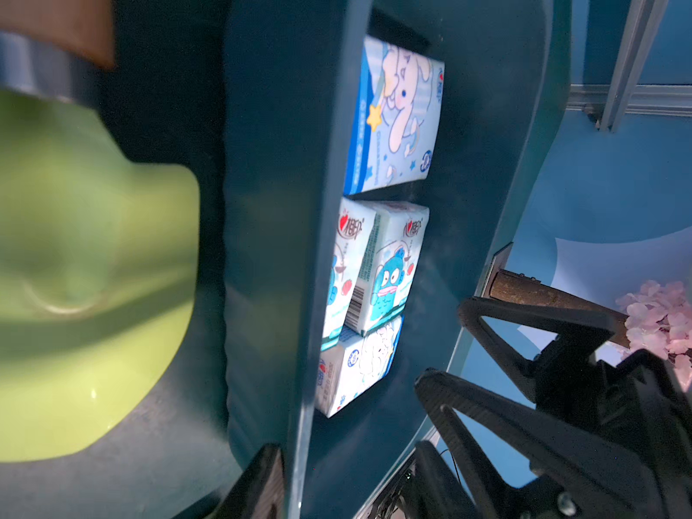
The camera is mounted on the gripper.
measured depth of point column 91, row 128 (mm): 71
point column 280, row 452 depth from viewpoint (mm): 84
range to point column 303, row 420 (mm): 84
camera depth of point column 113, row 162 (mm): 76
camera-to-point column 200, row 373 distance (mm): 130
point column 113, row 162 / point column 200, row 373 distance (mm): 90
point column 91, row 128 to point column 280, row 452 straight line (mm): 93
